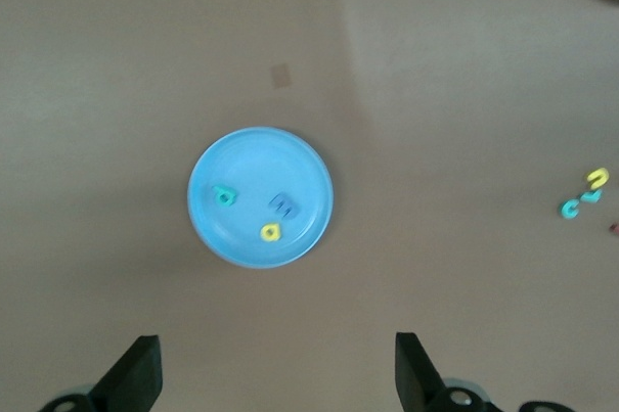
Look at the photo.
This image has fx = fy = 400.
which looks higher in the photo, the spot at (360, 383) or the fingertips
the fingertips
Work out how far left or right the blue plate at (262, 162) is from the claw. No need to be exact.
left by 50mm
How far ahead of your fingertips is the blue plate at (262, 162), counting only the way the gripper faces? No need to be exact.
401mm
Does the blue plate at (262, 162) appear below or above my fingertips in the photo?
above
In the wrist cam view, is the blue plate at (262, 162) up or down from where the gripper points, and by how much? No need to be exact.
up by 69mm
